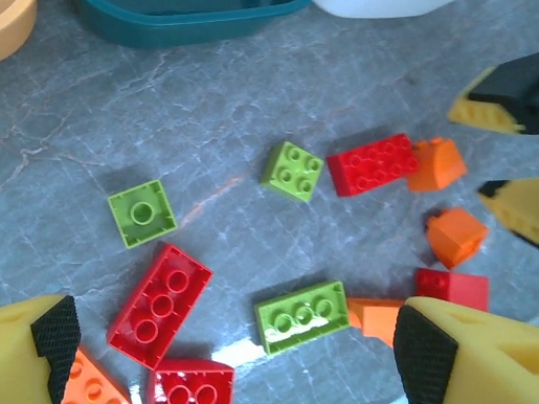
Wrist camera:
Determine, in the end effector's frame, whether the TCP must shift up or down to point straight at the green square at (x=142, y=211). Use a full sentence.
For pointing at the green square at (x=142, y=211), the required vertical shift in the end effector's frame is down.

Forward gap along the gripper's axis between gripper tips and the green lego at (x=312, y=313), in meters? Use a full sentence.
Counting only the direction the gripper points, the green lego at (x=312, y=313) is ahead of the jaw tips by 0.136 m.

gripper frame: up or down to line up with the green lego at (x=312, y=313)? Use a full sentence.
In the tool frame, the vertical direction toward the green lego at (x=312, y=313) is down.

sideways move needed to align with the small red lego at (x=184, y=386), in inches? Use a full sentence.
Lining my fingers up with the small red lego at (x=184, y=386) takes a sideways move of 1.2 in left.

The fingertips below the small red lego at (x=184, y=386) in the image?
No.

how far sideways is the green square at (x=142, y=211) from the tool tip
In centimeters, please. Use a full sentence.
The off-center distance of the green square at (x=142, y=211) from the gripper centerline is 5.5 cm left.

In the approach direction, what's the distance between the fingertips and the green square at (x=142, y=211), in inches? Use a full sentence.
Along the tool axis, the green square at (x=142, y=211) sits beyond the tool tip by 5.3 in.

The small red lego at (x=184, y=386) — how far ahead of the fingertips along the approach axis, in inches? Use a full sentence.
Only counting the approach direction, the small red lego at (x=184, y=386) is forward of the fingertip plane by 3.4 in.

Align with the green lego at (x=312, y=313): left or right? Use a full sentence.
To grasp the green lego at (x=312, y=313), the jaws have to slide right.

